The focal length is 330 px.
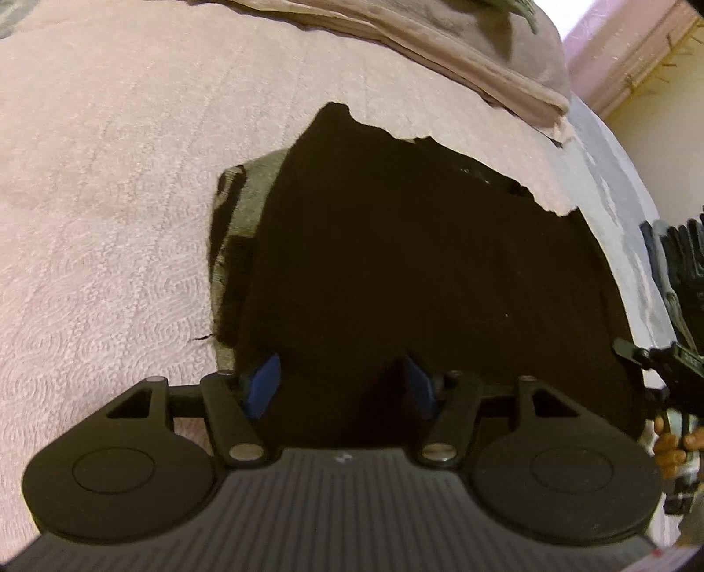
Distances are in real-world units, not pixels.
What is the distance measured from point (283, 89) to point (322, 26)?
0.610ft

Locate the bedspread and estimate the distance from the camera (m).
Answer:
(110, 219), 0.143 m

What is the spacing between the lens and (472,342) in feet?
0.63

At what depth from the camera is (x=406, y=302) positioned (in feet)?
0.60

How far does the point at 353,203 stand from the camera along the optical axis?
196mm

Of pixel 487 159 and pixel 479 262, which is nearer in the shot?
pixel 479 262

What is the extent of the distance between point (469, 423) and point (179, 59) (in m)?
0.33

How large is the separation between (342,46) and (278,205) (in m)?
0.28

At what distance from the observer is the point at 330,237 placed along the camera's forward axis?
0.18 meters

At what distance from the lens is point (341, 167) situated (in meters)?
0.20

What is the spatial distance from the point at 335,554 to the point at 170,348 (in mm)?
129

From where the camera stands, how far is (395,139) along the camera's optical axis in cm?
23.6

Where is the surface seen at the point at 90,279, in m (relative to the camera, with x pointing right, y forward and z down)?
(-0.133, 0.128, -0.006)

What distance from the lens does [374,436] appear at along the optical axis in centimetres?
14.4

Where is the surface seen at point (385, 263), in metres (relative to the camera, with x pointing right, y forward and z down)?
(0.020, 0.187, -0.016)

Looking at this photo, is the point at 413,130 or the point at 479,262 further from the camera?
the point at 413,130

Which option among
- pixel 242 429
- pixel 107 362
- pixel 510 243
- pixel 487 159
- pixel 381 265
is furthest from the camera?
pixel 487 159

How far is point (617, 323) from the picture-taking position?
262mm

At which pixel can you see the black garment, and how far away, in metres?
(418, 273), 0.193 metres
